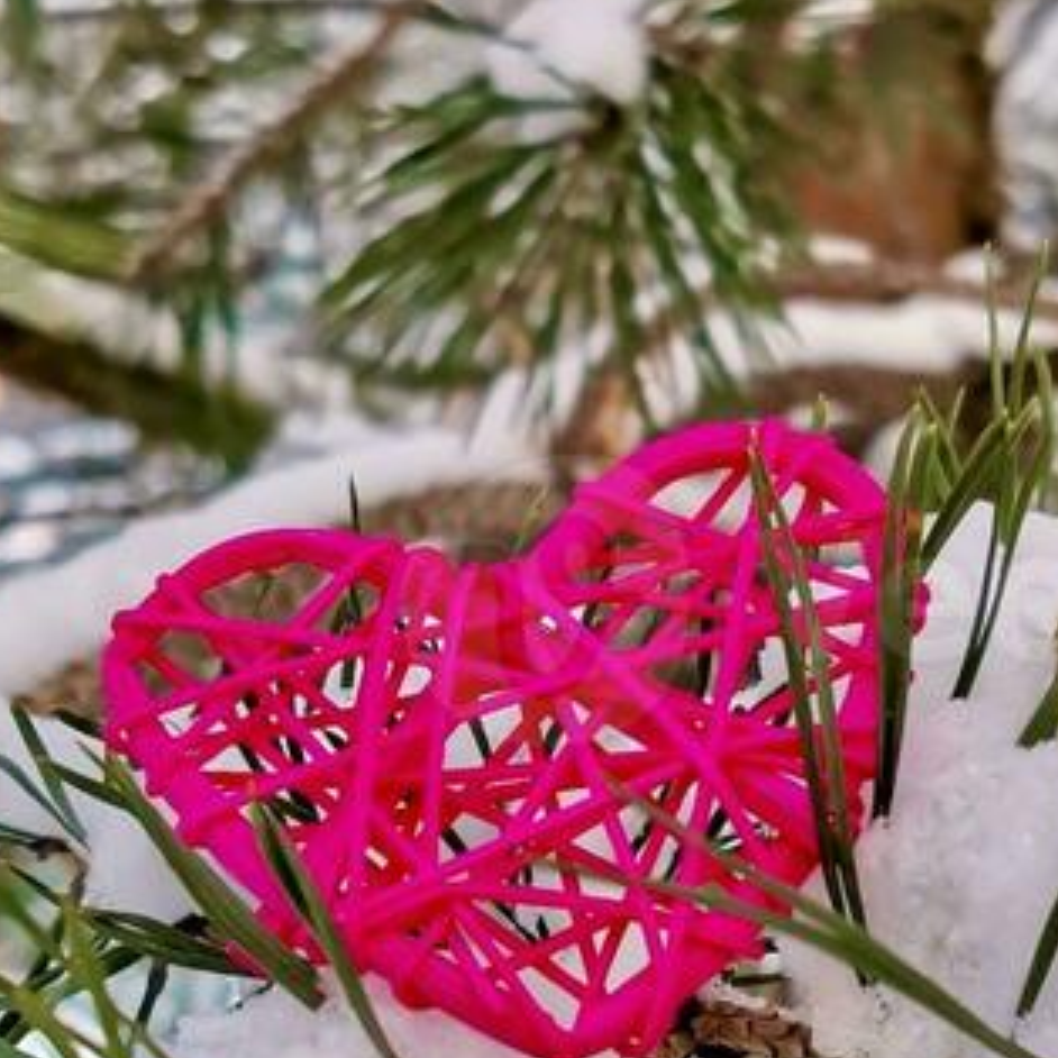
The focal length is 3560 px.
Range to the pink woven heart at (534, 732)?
The camera is 31.0 centimeters from the pink woven heart at (534, 732).

